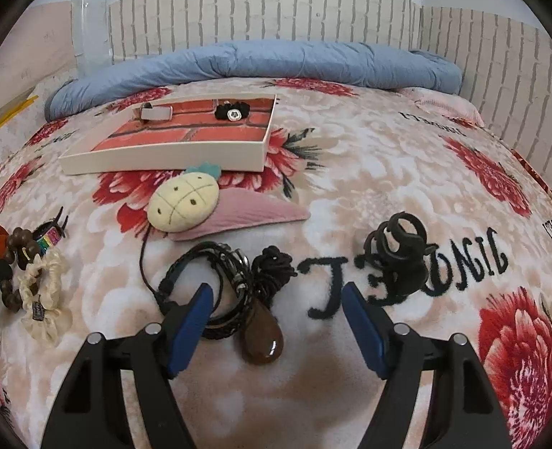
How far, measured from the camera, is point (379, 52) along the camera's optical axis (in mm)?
613

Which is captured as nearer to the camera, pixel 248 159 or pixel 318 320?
pixel 318 320

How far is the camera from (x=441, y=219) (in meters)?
0.187

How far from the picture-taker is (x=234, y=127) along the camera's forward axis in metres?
0.316

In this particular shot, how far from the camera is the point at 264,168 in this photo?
0.798 feet

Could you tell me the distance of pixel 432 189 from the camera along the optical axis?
22.4cm

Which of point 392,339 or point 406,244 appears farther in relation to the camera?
point 406,244

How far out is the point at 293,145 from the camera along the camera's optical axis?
286 millimetres

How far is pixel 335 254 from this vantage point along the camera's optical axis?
0.162 metres

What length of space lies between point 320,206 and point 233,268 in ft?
0.337

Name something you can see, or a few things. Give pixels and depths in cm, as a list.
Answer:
- floral blanket [384, 162]: 25.8 cm
- white tray [161, 159]: 21.7 cm
- silver clip [154, 112]: 32.2 cm
- brown teardrop pendant [263, 340]: 11.0 cm
- rolled blue quilt [261, 62]: 62.7 cm
- pineapple plush clip [184, 202]: 14.1 cm

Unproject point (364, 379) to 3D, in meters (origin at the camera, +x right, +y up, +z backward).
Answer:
(0.049, -0.086, -0.094)

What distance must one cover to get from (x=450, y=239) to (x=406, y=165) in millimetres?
130

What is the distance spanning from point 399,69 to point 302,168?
0.787m

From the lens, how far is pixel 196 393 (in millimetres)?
85

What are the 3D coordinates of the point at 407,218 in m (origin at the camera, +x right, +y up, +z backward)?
(0.091, 0.005, -0.135)

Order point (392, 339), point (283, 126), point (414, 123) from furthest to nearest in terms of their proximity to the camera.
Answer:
point (414, 123)
point (283, 126)
point (392, 339)

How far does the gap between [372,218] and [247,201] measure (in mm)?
113
